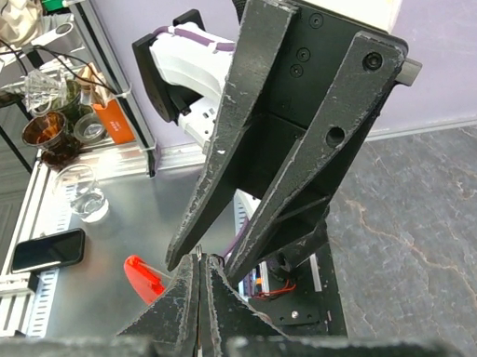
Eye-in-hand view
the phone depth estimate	30.3 inches
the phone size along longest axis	5.9 inches
